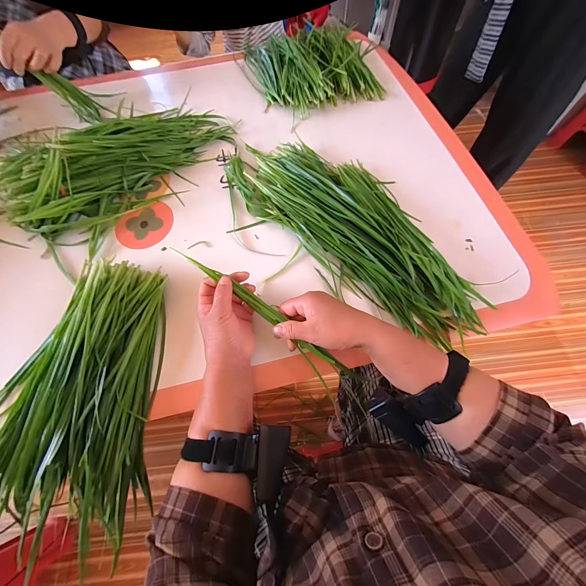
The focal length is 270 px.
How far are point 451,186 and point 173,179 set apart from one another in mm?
487

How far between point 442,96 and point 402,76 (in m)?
0.53

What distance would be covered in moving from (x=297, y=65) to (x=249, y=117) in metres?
0.15

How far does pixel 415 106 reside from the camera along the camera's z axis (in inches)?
21.27

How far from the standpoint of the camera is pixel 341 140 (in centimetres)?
51.2

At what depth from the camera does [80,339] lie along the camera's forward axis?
326 millimetres

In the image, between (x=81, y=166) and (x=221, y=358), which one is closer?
(x=221, y=358)

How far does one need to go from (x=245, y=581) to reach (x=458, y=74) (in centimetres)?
131.7

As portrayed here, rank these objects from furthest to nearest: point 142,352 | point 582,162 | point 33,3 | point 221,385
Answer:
point 582,162 > point 33,3 > point 142,352 > point 221,385

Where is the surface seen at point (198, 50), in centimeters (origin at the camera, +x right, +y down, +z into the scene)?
(-26.3, -67.7, 75.3)

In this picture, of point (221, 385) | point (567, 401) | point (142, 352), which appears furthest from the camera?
point (567, 401)

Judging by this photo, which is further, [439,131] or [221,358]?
[439,131]

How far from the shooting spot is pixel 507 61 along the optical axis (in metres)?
0.77

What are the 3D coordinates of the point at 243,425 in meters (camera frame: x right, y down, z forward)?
(-0.055, 0.145, 0.297)

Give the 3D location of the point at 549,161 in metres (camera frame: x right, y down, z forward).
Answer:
(1.310, -0.672, 1.374)

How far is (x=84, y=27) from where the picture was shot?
574mm

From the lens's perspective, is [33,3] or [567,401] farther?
[567,401]

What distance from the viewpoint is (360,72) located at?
0.57 meters

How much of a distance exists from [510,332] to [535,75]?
83.1 centimetres

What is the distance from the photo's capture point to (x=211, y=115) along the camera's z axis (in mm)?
551

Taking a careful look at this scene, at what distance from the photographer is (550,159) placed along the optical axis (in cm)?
137.2

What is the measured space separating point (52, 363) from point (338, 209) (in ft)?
1.37

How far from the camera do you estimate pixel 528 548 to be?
16.5 cm
